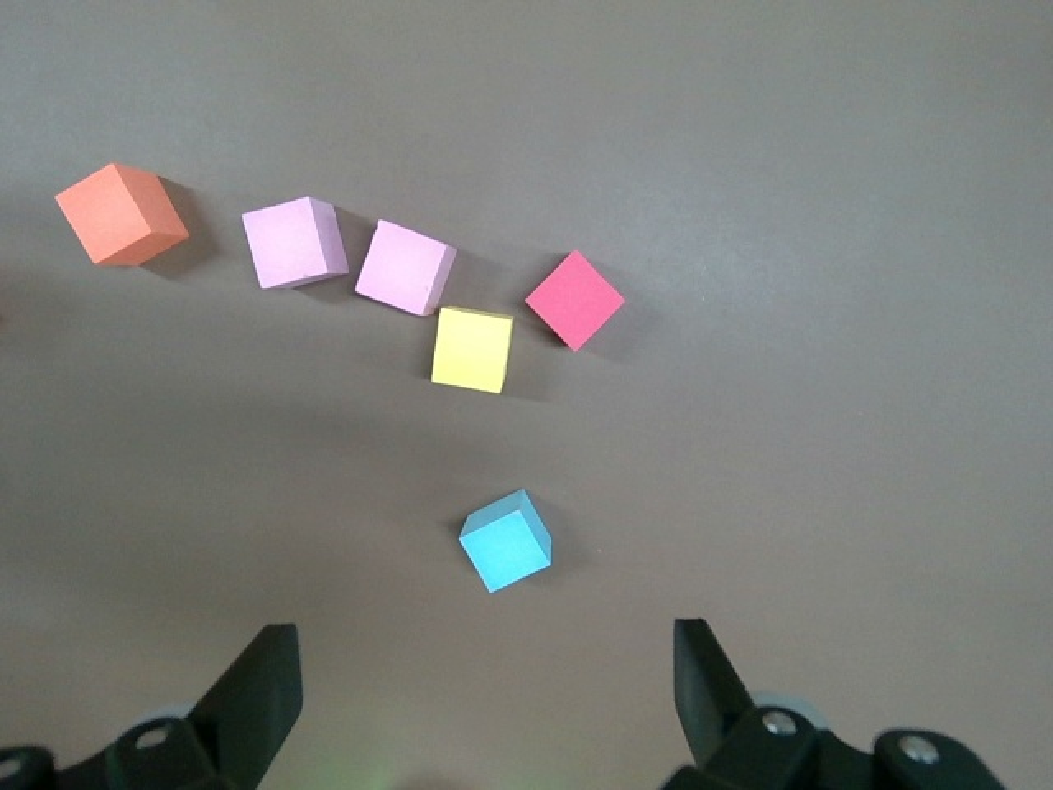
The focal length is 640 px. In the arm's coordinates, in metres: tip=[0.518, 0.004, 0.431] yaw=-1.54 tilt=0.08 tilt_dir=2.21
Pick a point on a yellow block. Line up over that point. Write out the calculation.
Yellow block: pixel (473, 341)
Spot straight below the gripper: (544, 386)
Offset right in the image ≈ -0.058 m
Offset up in the image ≈ 0.047 m
Image right, in the arm's axes = (cos(yaw), sin(yaw)) = (cos(-1.54), sin(-1.54)) = (0.031, -1.000)
Image up, in the arm's axes = (-sin(yaw), cos(yaw)) = (1.000, 0.031)
Move = offset right × image right + offset up × image up = -0.058 × (0.031, -1.000) + 0.047 × (1.000, 0.031) = (0.045, 0.059) m
Target = tip + move = (0.518, 0.004) + (0.045, 0.059) = (0.563, 0.063) m
Length of the move = √(0.045² + 0.059²) = 0.074 m
Lined up to begin with (within 0.02 m)? 0.074 ≥ 0.02, so no
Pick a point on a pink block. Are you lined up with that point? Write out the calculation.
Pink block: pixel (407, 264)
Spot straight below the gripper: (544, 386)
Offset right in the image ≈ -0.111 m
Offset up in the image ≈ 0.110 m
Image right, in the arm's axes = (cos(yaw), sin(yaw)) = (cos(-1.54), sin(-1.54)) = (0.031, -1.000)
Image up, in the arm's axes = (-sin(yaw), cos(yaw)) = (1.000, 0.031)
Move = offset right × image right + offset up × image up = -0.111 × (0.031, -1.000) + 0.110 × (1.000, 0.031) = (0.107, 0.114) m
Target = tip + move = (0.518, 0.004) + (0.107, 0.114) = (0.625, 0.118) m
Length of the move = √(0.107² + 0.114²) = 0.156 m
Lined up (within 0.02 m)? 0.156 ≥ 0.02, so no
